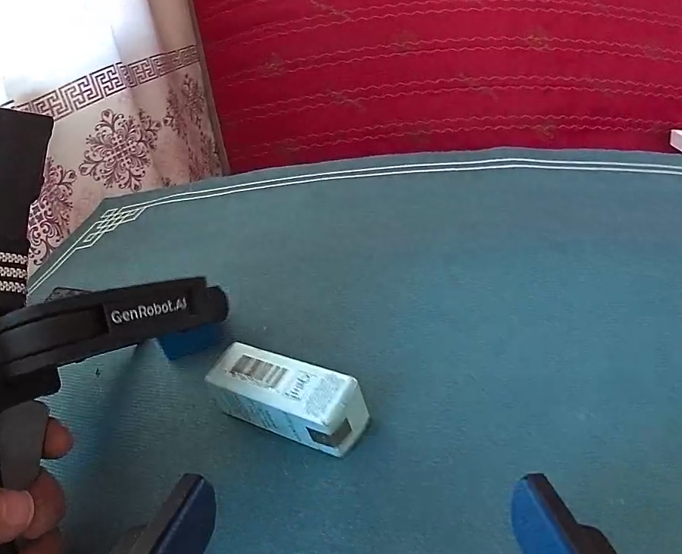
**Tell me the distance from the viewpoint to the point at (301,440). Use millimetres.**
Depth: 175 millimetres.

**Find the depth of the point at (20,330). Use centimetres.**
The camera is 10.2 centimetres from the point at (20,330).

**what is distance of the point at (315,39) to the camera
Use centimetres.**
About 99.7 centimetres.

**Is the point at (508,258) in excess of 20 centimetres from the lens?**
yes

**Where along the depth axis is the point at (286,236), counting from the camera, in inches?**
Roughly 13.3 inches from the viewpoint.

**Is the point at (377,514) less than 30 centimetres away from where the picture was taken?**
yes

